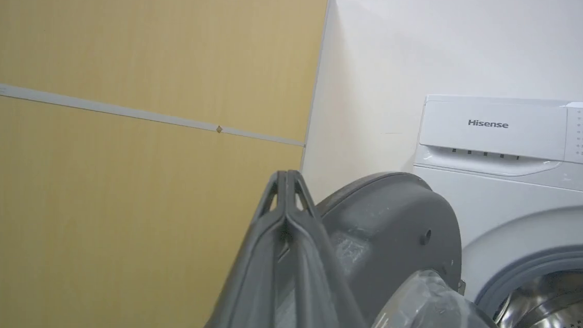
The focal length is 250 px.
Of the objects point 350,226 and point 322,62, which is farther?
point 322,62

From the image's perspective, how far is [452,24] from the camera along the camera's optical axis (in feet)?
2.836

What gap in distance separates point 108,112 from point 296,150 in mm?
722

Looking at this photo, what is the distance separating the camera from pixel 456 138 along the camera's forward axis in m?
0.419

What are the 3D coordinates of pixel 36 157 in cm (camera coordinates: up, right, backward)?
(1.1, -45.5, -43.2)

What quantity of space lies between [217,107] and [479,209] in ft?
2.134

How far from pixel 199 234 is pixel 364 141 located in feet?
2.283

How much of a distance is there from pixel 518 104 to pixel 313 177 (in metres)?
0.797

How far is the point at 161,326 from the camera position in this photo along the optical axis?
697 mm

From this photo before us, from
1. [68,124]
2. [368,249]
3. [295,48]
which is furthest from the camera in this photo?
[295,48]

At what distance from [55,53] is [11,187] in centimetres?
24.4

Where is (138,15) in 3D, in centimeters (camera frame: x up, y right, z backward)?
(31.3, -32.1, -51.7)

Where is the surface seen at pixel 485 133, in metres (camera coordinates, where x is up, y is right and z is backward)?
(0.049, 0.313, -0.400)

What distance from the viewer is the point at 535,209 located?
1.191 ft

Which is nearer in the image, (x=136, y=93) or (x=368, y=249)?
(x=368, y=249)

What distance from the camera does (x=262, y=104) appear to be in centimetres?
87.2

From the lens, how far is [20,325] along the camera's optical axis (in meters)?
0.439

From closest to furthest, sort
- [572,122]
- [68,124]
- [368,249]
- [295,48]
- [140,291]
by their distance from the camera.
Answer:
1. [368,249]
2. [572,122]
3. [68,124]
4. [140,291]
5. [295,48]

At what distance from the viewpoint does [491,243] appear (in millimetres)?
401

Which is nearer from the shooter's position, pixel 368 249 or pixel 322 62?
pixel 368 249

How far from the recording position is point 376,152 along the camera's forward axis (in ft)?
3.281

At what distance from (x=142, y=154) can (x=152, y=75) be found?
18.0 cm

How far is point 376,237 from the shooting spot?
156 millimetres
